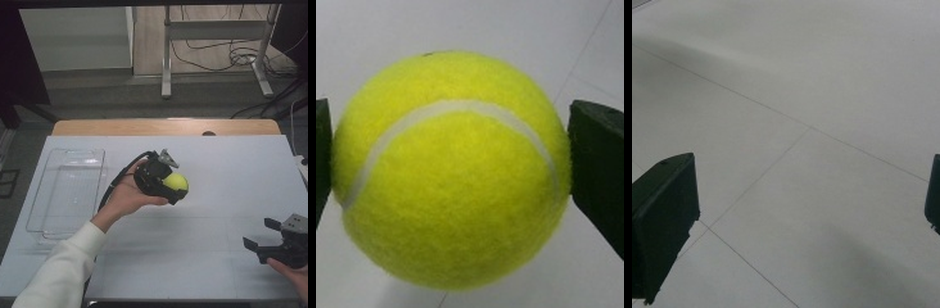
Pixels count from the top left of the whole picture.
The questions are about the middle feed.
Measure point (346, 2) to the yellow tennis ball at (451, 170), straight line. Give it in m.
0.234
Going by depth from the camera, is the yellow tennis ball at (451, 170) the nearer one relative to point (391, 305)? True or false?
true
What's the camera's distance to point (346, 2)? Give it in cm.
25.5
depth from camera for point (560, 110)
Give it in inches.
9.6
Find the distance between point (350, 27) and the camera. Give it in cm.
24.7
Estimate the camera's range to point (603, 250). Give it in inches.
8.4
